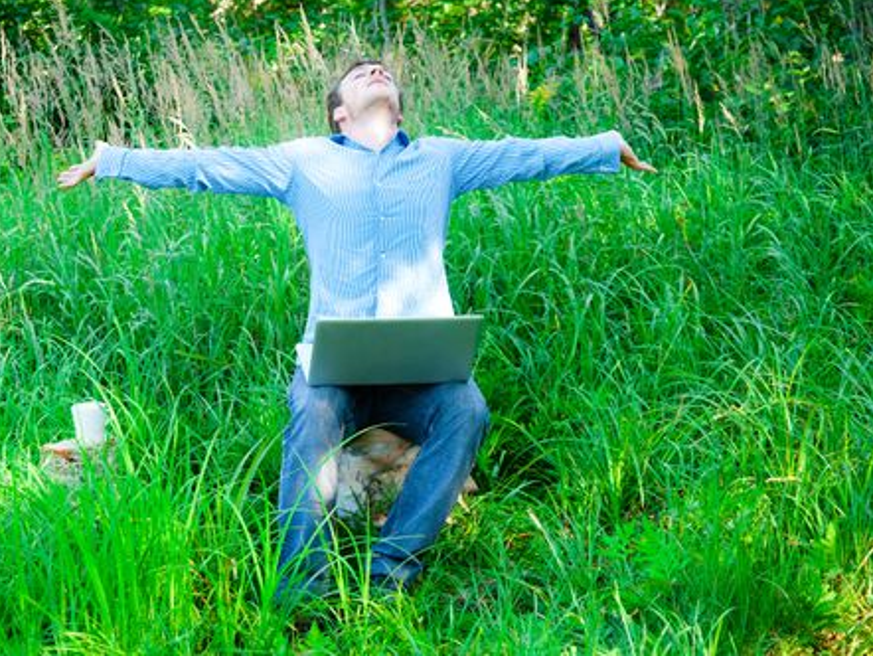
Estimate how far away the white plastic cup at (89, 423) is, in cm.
372.3
